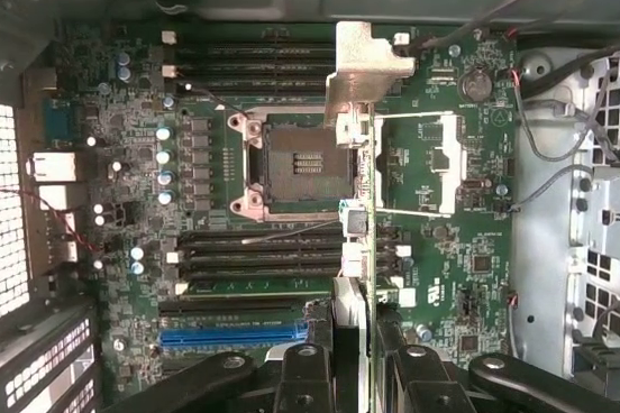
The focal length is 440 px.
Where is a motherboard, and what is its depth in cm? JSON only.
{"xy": [222, 182], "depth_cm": 29.2}
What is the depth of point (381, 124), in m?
0.285
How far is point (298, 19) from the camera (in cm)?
28.4
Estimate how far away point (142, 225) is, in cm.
29.2
